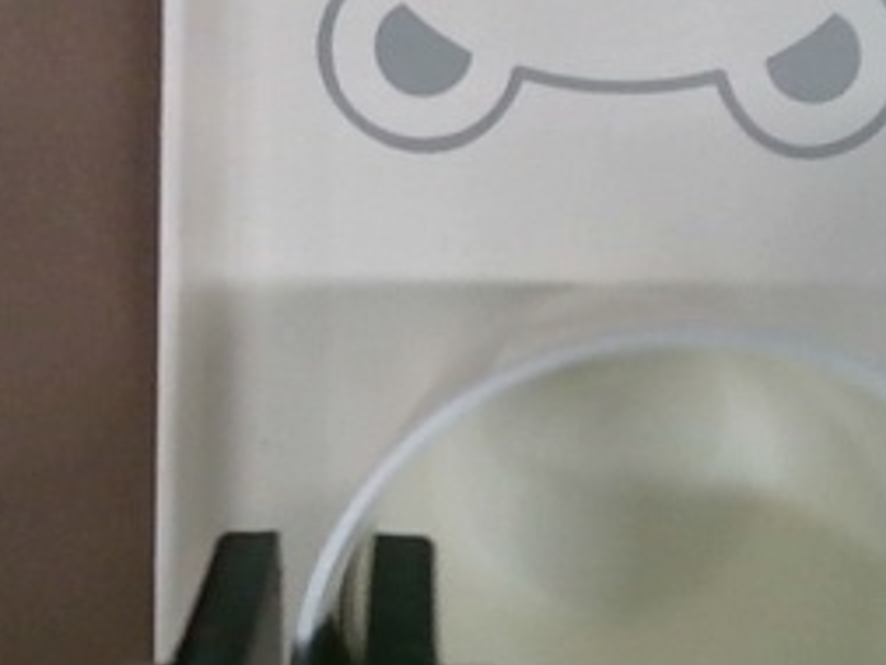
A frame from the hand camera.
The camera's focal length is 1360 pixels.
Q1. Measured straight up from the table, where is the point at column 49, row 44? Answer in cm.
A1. 0.0 cm

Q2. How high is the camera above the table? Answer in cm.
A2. 21.5 cm

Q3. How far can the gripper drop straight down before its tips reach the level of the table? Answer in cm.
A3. 5.3 cm

